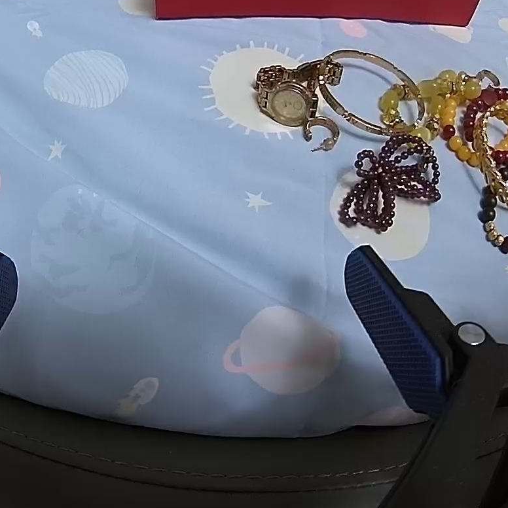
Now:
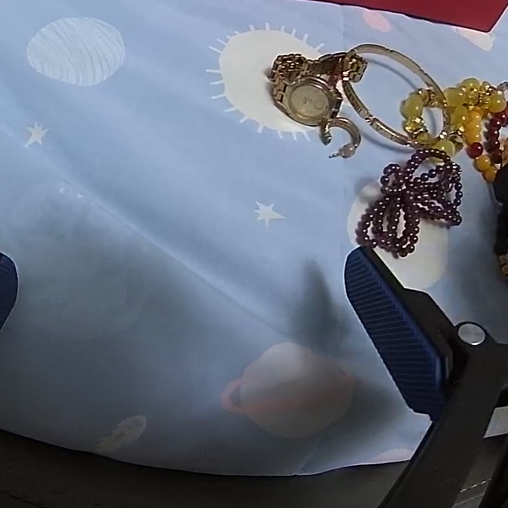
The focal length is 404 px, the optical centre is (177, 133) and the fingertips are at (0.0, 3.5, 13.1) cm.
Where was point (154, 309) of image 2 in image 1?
[159, 285]
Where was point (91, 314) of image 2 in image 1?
[106, 292]
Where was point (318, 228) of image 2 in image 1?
[303, 210]
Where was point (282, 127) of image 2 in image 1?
[267, 129]
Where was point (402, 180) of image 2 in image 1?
[377, 164]
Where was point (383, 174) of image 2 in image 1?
[357, 159]
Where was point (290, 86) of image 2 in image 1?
[271, 93]
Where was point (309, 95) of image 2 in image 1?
[289, 98]
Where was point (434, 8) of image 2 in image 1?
[410, 10]
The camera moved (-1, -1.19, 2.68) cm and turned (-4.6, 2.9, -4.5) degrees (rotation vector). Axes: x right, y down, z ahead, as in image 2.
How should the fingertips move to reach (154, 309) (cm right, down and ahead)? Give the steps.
Same point in image 1: (159, 285)
Lens distortion: noticeable, but triangulation still works here
Without the rotation = (159, 285) rotated by (4.6, -2.9, 4.5) degrees = (129, 247)
Parallax in y = 247 - 309 = -62 px
Pixels from centre = 247 - 133 = 114 px
Depth = (focal length × move down - pixels from centre × move ahead) / parallax = (404 × (-1.19) - 114 × 2.68) / (-62) = (-480.76 - 305.52) / (-62) = -786.28 / (-62) = 12.7 cm
Right of the camera ≈ -0.8 cm
Down from the camera ≈ 5.9 cm
Offset = (right, down, depth) - fingertips = (-0.8, 5.9, 12.7) - (0.0, 3.5, 13.1) = (-0.8, 2.4, -0.4) cm
Between the fingers? no
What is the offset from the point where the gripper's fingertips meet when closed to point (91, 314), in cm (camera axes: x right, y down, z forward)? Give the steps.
Same point in image 1: (106, 292)
Lens distortion: too large to triangulate
Depth ≈ 11.7 cm
Right of the camera ≈ -2.7 cm
Down from the camera ≈ 5.8 cm
Offset = (right, down, depth) - fingertips = (-2.7, 5.8, 11.7) - (0.0, 3.5, 13.1) = (-2.7, 2.3, -1.4) cm
Between the fingers? no
